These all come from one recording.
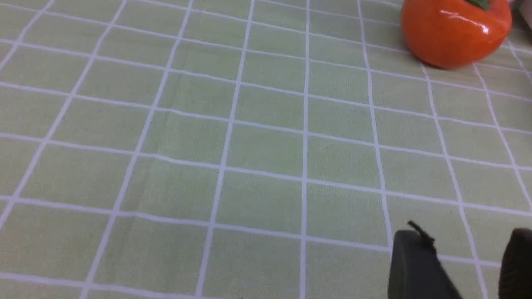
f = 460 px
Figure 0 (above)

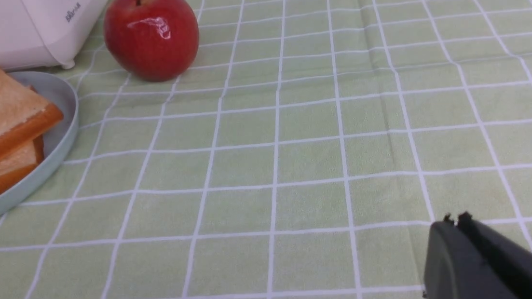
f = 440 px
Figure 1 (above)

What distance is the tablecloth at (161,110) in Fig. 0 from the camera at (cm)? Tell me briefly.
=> Its depth is about 28.2cm.
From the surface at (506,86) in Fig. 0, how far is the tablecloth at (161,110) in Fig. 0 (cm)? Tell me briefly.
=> That's roughly 25.8cm.
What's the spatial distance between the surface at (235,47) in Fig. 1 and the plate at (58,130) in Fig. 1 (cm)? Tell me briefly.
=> Close to 17.9cm.
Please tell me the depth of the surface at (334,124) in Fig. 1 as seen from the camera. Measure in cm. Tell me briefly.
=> That's 32.9cm.
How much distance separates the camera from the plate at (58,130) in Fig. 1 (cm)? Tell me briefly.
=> Maybe 37.2cm.
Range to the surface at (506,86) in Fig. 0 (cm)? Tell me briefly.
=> About 34.8cm.
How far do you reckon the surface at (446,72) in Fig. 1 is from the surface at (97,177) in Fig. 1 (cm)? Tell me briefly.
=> Roughly 28.5cm in a straight line.
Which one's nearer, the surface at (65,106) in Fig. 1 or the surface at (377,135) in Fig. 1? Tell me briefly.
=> The closer one is the surface at (377,135) in Fig. 1.
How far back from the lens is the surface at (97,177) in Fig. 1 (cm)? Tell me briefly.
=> The depth is 33.1cm.
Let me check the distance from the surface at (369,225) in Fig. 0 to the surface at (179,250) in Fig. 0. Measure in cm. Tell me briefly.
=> I'd say 10.1cm.
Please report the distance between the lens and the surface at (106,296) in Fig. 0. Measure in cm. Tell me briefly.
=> Depth: 19.6cm.
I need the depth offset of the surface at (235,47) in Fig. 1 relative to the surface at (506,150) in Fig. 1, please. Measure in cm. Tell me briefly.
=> The surface at (235,47) in Fig. 1 is farther by 15.6cm.
